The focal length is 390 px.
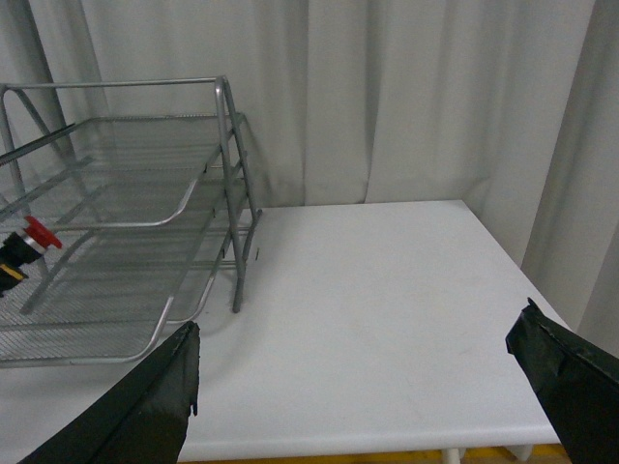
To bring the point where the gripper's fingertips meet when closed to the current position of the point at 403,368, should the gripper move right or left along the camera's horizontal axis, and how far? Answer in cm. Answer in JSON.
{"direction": "right", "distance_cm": 9.6}

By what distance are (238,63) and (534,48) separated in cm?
46.5

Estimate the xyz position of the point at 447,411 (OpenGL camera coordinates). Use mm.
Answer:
(136, -173, -377)

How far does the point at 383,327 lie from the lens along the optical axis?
1.581 feet

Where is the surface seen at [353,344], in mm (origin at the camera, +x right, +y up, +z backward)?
(52, -129, -459)

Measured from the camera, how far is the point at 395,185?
74.3 centimetres

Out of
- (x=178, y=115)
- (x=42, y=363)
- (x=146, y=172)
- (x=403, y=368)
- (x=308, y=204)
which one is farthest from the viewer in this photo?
(x=308, y=204)

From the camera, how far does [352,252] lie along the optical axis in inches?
24.66

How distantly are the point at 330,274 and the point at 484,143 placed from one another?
0.393 meters

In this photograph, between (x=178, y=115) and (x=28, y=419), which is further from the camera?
(x=178, y=115)

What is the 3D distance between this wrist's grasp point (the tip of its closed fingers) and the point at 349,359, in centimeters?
36.1

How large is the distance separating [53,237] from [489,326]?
1.639ft

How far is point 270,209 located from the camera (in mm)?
762

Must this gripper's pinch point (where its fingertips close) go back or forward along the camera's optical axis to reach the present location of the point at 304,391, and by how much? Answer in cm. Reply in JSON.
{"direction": "forward", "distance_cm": 30.3}

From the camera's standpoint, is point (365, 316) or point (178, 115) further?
point (178, 115)

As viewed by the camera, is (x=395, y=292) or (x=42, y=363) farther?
(x=395, y=292)

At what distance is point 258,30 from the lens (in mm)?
591

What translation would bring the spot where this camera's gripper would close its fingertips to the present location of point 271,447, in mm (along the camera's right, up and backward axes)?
(-44, -173, -254)

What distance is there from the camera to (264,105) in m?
0.657

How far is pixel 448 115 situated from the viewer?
0.672 metres

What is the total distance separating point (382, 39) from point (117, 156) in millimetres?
488

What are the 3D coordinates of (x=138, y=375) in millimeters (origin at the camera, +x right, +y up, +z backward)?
(-35, -28, -78)

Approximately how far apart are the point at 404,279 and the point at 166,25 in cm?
52.9

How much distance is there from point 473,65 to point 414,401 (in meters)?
0.542

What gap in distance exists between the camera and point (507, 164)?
0.689 meters

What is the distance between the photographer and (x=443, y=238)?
65.9cm

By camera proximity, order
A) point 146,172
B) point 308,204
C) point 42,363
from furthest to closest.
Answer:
1. point 308,204
2. point 146,172
3. point 42,363
